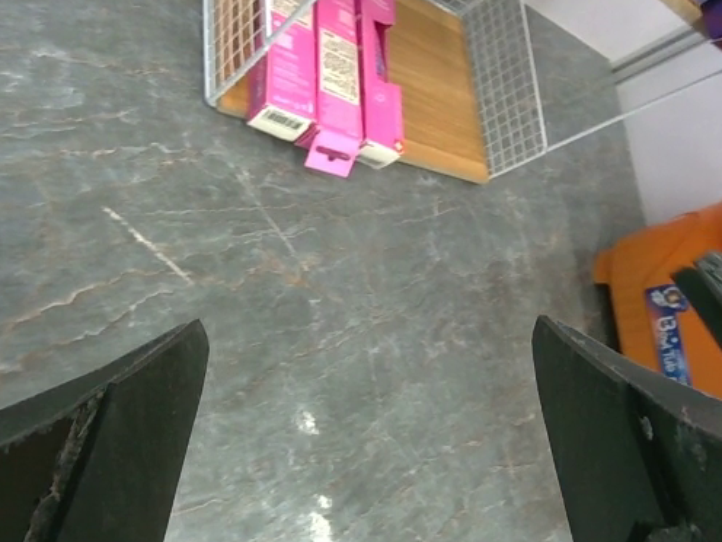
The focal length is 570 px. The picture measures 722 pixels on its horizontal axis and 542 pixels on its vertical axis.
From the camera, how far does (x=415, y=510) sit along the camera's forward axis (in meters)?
0.426

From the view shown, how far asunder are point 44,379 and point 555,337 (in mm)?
266

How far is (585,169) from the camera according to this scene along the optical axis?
0.741 meters

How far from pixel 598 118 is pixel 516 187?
0.287 m

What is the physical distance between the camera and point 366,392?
16.66 inches

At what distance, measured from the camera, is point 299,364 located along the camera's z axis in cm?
39.2

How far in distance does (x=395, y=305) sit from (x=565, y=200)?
1.096ft

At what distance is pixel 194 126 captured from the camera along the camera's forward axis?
38.4cm

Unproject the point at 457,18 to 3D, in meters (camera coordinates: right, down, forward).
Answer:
(0.104, -0.271, 0.604)

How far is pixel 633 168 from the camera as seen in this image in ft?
2.808

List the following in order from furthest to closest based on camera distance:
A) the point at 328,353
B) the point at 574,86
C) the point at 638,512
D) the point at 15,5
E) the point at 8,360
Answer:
the point at 574,86
the point at 328,353
the point at 15,5
the point at 8,360
the point at 638,512

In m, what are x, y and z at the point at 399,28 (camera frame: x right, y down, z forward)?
(0.037, -0.229, 0.533)

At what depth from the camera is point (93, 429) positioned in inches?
3.58

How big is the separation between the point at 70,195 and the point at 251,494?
0.671ft

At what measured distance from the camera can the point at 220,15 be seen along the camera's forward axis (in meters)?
0.397

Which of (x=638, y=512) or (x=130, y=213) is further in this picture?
(x=130, y=213)

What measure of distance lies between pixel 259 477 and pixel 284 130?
0.748ft

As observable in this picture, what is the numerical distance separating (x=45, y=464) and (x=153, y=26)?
37.0cm

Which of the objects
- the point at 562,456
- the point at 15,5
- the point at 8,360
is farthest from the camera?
the point at 15,5

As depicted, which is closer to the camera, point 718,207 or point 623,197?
point 718,207

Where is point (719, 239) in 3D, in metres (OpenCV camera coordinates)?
(0.362, -0.032, 0.561)

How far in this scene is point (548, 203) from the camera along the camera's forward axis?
0.658m

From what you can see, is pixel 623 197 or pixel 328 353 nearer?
pixel 328 353
